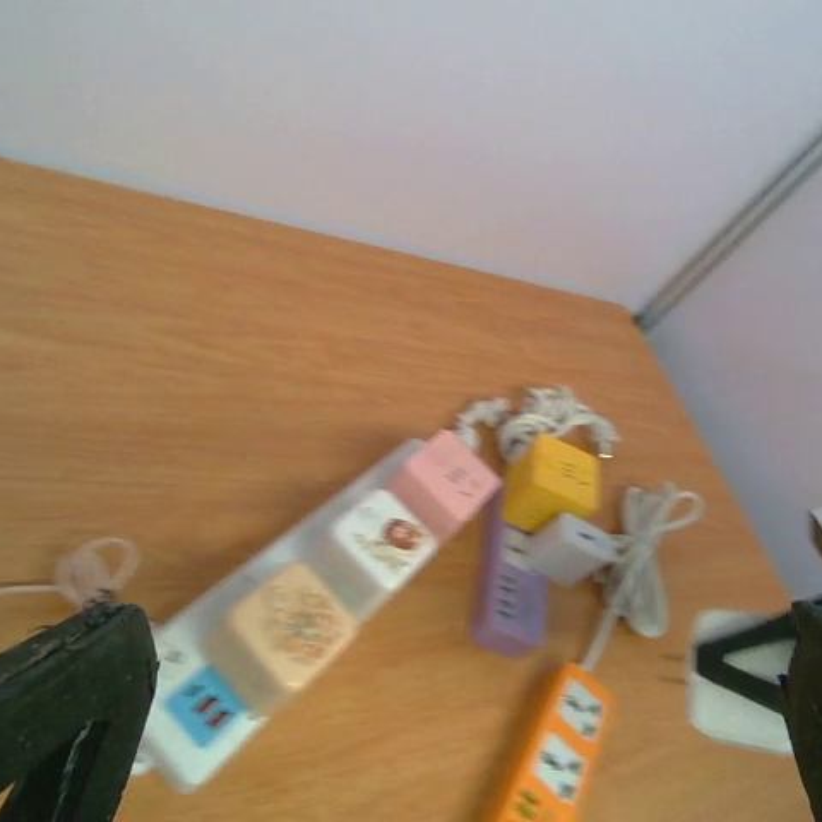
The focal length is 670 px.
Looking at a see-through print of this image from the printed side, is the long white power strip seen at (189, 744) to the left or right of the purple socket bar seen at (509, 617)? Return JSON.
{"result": "left"}
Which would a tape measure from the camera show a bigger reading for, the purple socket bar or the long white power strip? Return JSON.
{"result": "the purple socket bar"}
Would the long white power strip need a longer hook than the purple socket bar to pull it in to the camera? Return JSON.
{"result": "no"}
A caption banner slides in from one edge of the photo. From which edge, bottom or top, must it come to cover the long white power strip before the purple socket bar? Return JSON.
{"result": "bottom"}
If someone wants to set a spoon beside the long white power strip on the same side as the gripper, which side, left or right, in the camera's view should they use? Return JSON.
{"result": "right"}
